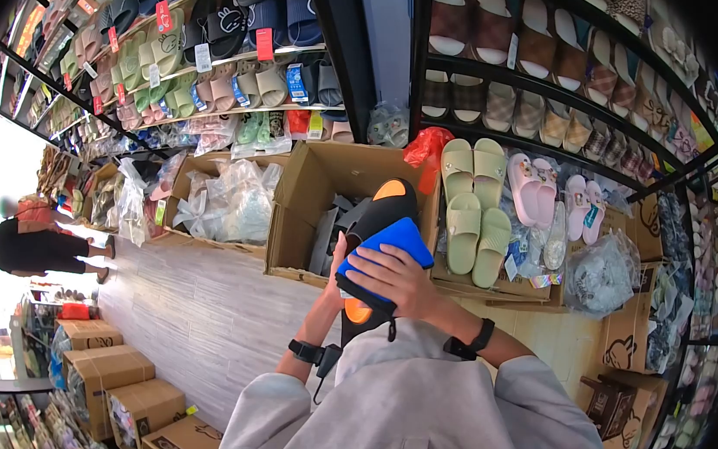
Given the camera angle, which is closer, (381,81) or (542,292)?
(542,292)

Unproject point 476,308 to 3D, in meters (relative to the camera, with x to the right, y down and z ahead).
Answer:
(0.726, 0.504, 1.466)

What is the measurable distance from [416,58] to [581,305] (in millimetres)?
974

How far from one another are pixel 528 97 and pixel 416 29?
43.5cm

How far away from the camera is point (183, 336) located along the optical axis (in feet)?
5.397

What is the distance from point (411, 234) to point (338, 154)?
0.644 metres

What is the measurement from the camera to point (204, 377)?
1563 mm

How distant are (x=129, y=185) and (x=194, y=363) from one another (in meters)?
1.403

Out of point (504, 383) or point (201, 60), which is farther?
point (201, 60)

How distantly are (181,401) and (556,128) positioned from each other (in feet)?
9.112

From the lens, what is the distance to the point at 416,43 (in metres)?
0.458

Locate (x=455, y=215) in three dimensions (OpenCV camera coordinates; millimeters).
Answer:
(276, -28, 724)

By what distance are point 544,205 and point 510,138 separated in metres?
0.236

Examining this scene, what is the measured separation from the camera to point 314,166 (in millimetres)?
1033

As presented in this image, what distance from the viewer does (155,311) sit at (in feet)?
5.687

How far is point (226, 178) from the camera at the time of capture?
1164 mm

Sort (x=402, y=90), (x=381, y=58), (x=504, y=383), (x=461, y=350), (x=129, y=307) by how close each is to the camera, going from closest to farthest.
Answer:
(x=504, y=383) < (x=461, y=350) < (x=381, y=58) < (x=402, y=90) < (x=129, y=307)

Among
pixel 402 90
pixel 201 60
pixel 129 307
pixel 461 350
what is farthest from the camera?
pixel 129 307

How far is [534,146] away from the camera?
0.744 meters

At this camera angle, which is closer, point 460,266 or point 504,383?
point 504,383

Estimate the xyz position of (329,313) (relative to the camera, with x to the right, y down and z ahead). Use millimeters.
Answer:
(-54, 168, 481)

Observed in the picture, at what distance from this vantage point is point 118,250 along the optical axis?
1970 mm

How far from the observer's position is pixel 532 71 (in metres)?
0.459
